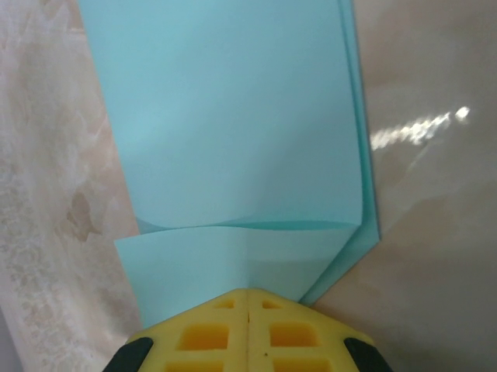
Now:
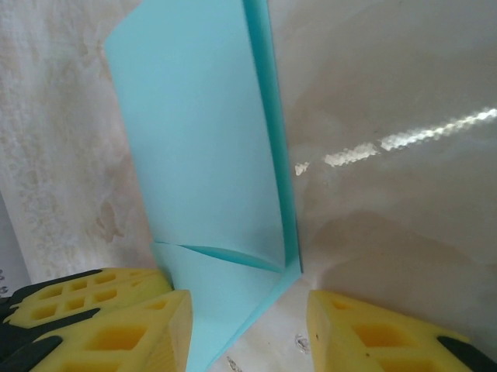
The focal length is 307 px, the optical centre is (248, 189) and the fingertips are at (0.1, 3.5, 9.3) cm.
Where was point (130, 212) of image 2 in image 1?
[110, 204]
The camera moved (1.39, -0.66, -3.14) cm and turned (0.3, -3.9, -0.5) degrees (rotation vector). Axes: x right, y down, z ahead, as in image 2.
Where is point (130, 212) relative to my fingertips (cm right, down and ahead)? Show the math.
In image 1: (110, 204)
Lens distortion: small
With the camera's turn undone = (110, 204) rotated by (-0.3, 3.9, 0.5) degrees = (134, 204)
Shift in y = 204 - 212 = -8 px, too small to triangulate
Depth: about 17.8 cm
Right of the camera = (x - centre x) * depth / focal length = (130 - 248) * 17.8 / 307 = -6.8 cm
Down from the camera = (y - centre y) * depth / focal length = (212 - 189) * 17.8 / 307 = 1.3 cm
Offset = (right, down, depth) - fingertips = (-6.8, 1.3, 17.8) - (0.1, 3.5, 9.3) = (-6.9, -2.2, 8.5) cm
Is that point where the fingertips would close? no
